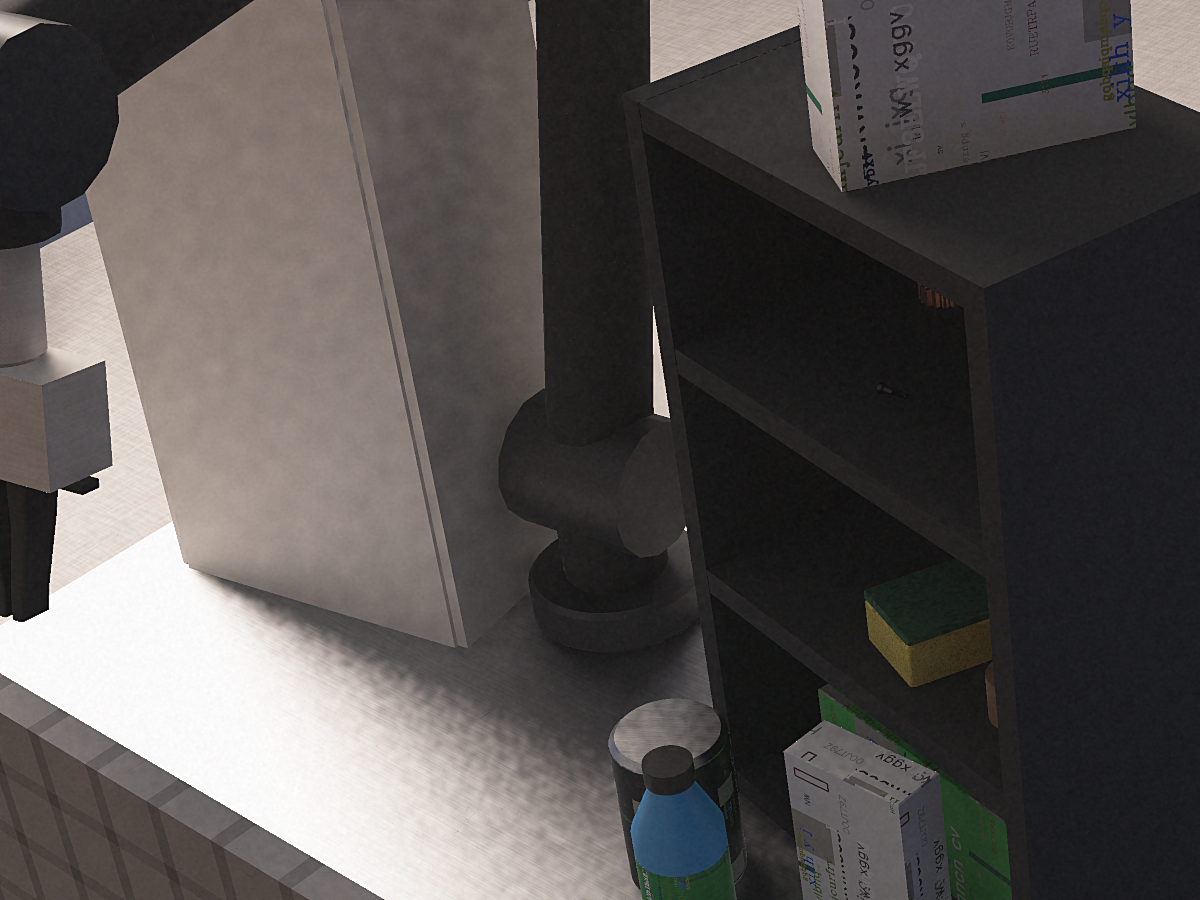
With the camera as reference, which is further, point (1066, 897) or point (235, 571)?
point (235, 571)

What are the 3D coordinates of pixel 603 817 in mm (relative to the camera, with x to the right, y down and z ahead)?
(2, 240, 1793)

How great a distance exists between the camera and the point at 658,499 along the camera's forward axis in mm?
1909

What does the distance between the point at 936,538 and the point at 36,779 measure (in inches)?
18.75

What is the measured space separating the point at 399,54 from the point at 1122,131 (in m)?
0.543

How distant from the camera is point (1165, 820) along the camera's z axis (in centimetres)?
153.7

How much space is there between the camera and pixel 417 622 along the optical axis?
1.991 meters

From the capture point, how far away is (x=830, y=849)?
62.04 inches

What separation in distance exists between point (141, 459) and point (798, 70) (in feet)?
8.694

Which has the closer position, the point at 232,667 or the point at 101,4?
the point at 101,4

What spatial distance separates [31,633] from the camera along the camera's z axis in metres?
2.075

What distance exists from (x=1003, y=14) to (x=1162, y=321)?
0.568 ft

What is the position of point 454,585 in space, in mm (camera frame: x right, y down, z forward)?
(-103, 96, 1950)

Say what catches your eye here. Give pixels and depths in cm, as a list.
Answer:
- bottle [679,833]: 158.1 cm

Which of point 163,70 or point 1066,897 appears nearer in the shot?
point 1066,897

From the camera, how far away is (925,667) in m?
1.567

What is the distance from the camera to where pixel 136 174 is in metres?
1.914

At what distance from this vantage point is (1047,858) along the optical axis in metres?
1.495
